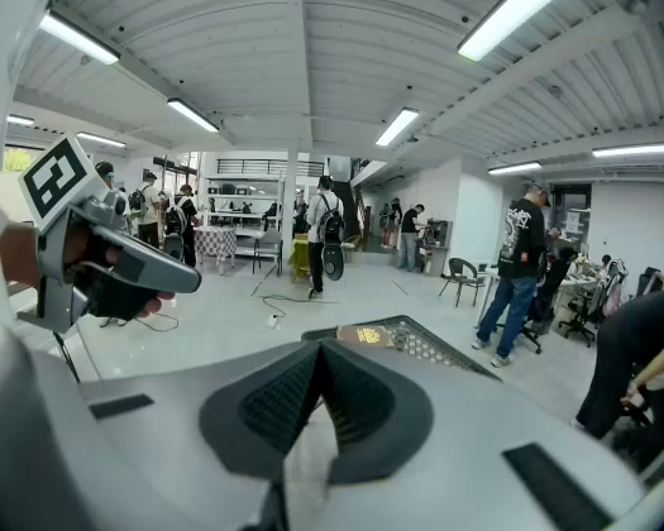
From where this photo was taken, how far away is pixel (156, 339)? A rough figure will do.
1.3 m
From where this photo was taken, how far away is pixel (414, 326)? A rough figure will do.
1.0 m
From where this photo was taken, how far away is pixel (210, 158)? A rough figure will do.
4.0 m
From where this photo was taken, how far away is pixel (232, 309)? A rough figure will do.
2.1 m
From where this photo was taken, how far away is pixel (266, 344)? A rough figure will do.
1.6 m
